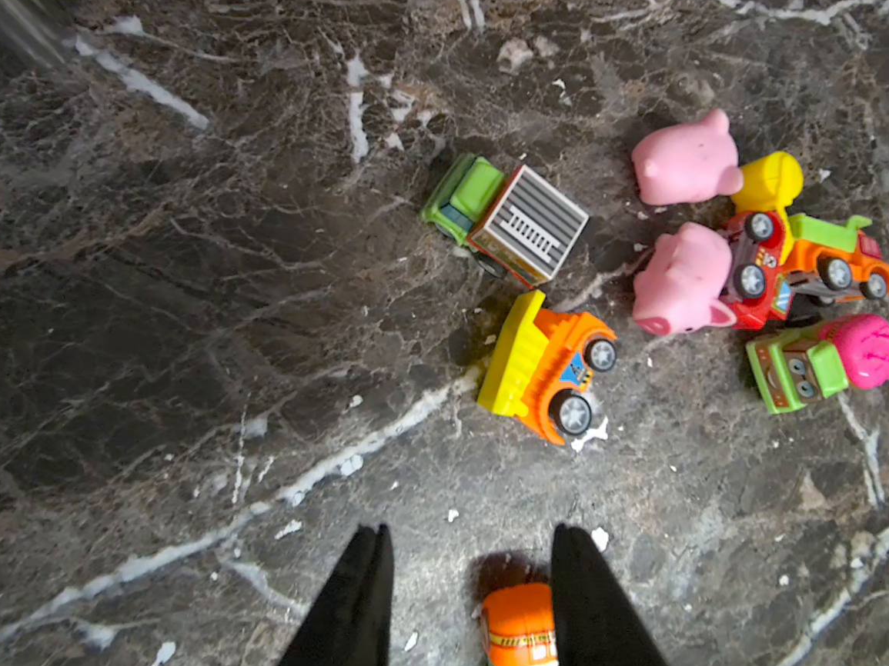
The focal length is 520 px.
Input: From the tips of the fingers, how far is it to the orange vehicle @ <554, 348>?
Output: Approximately 3.7 inches.
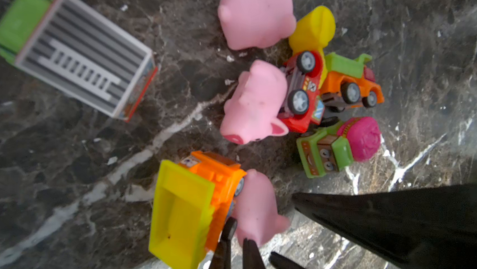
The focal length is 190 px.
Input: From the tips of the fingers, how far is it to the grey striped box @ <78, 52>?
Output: Approximately 3.9 inches.
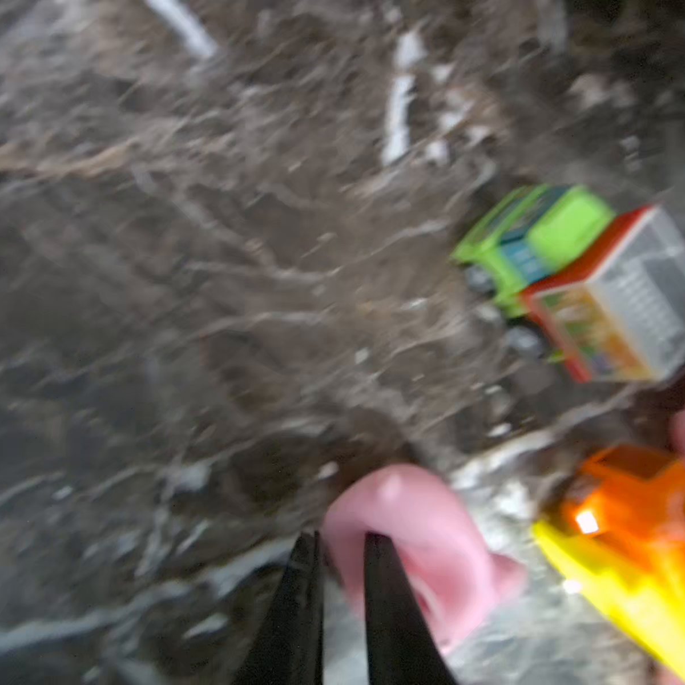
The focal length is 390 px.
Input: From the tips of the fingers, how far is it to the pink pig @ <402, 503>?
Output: Approximately 0.9 inches.
